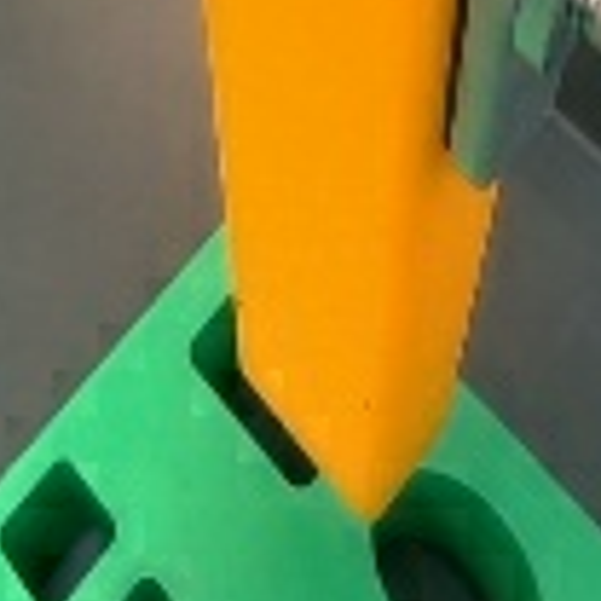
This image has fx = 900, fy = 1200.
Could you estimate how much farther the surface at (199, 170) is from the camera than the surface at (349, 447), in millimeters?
approx. 165 millimetres
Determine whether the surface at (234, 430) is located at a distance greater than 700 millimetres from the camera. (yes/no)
no
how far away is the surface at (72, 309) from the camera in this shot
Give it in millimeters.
approx. 353 millimetres
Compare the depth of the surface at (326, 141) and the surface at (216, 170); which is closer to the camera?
the surface at (326, 141)
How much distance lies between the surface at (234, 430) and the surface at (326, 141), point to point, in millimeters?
approx. 148 millimetres
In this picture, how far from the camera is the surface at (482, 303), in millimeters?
approx. 353 millimetres
